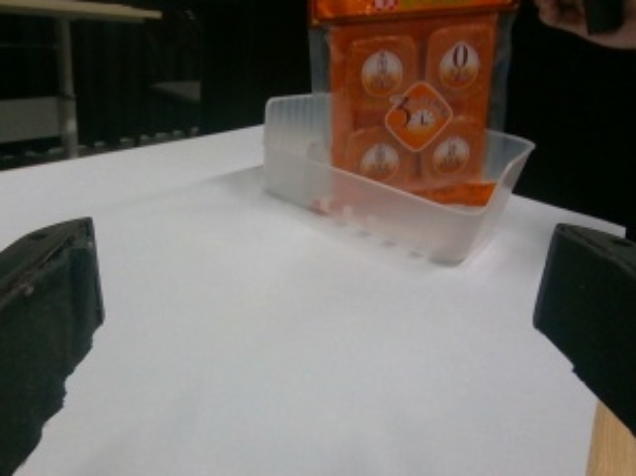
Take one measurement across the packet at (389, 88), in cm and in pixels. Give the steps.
Physical size ≈ 16.7 cm
Endpoints: (314, 88), (502, 88)
Size in the image = 502 − 314 = 188 px
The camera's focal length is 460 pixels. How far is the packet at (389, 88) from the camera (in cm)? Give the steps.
Distance = focal length × physical size ÷ size in the image = 460 × 16.7 ÷ 188 = 40.9 cm
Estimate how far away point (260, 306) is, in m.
0.297
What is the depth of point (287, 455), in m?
0.200
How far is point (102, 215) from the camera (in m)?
0.384
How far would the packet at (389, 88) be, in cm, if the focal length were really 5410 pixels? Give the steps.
Distance = focal length × physical size ÷ size in the image = 5410 × 16.7 ÷ 188 = 480.6 cm
